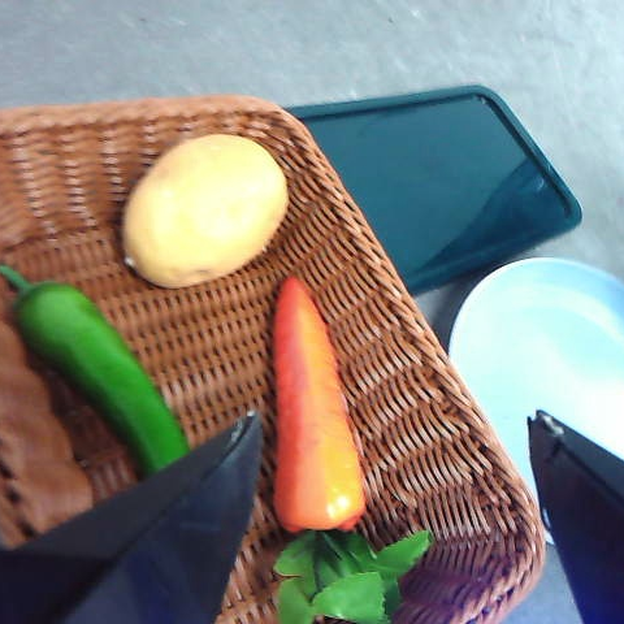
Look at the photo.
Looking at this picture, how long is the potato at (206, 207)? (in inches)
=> around 3.5 inches
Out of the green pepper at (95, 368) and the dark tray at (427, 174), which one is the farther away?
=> the dark tray
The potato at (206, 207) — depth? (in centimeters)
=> around 27.8 centimeters
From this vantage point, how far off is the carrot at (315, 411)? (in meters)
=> around 0.279 meters
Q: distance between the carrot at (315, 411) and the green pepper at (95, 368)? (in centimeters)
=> around 9.6 centimeters
